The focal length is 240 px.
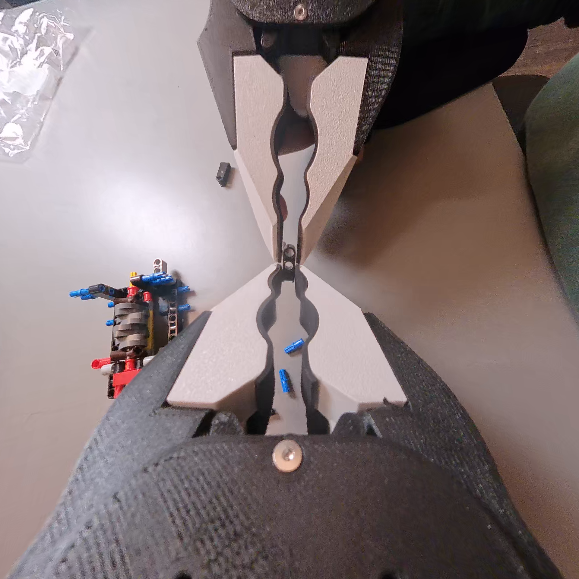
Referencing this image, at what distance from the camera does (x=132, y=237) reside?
231 mm

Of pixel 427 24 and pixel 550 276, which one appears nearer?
pixel 550 276

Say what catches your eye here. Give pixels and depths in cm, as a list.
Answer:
- table [125,156]: 26.1 cm

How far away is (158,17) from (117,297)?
390 millimetres

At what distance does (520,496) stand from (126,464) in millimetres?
210

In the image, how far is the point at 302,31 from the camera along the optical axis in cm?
11.4

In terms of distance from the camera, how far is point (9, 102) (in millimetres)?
297

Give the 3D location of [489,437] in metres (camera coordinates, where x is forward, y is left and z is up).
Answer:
(0.152, -0.125, -0.093)

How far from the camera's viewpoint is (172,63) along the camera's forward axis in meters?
0.29

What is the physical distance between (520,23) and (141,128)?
0.37 meters

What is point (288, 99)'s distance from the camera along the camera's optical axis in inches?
4.90

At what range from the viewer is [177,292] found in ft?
0.66

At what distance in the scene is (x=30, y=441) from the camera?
0.19 metres

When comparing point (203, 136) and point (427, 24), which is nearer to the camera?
point (427, 24)

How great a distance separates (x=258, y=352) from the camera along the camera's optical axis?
0.257 feet

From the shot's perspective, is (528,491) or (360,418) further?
(528,491)

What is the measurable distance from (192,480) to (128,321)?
161mm

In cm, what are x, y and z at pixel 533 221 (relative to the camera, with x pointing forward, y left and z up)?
(18.4, -18.5, 5.2)
